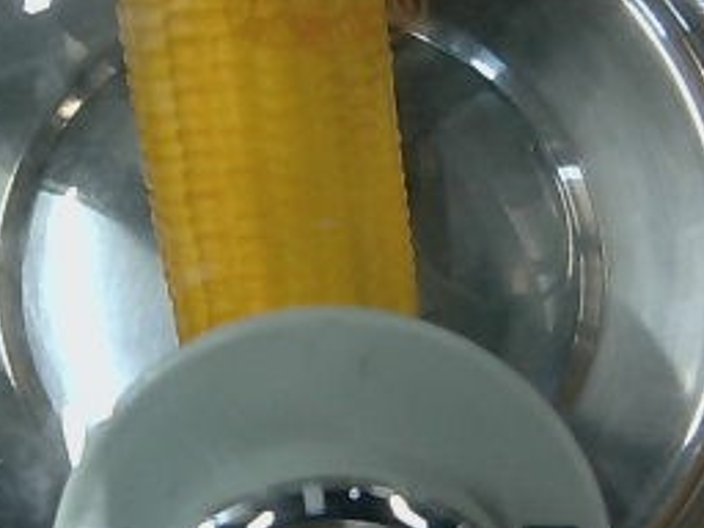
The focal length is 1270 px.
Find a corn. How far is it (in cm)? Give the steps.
Pixel: (257, 48)
Opposite edges: (137, 130), (391, 96)
Apparent span = √((391 − 137)² + (130 − 96)²) = 256 px
Physical span ≈ 4.7 cm
Depth = focal length × physical span / apparent span = 1270 × 4.7 / 256 = 23.3 cm
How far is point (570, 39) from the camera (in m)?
0.264
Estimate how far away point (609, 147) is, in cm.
27.6
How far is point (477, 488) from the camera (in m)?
0.150
